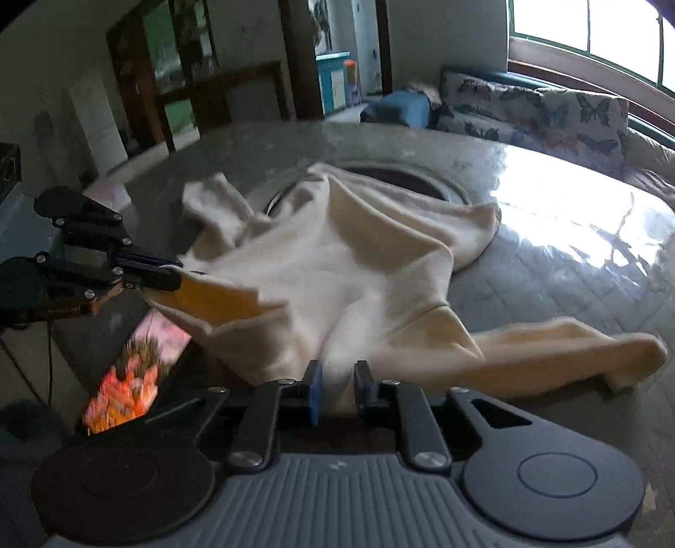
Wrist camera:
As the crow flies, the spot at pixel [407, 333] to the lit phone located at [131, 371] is 9.3 inches.
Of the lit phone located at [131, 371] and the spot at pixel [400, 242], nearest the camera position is the lit phone located at [131, 371].
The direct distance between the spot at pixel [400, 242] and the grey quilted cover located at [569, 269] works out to 7.8 inches.
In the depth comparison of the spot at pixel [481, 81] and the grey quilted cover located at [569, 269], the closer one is the grey quilted cover located at [569, 269].
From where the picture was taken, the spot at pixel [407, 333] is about 8.4 inches away.
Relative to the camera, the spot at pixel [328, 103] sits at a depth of 117.7 inches.
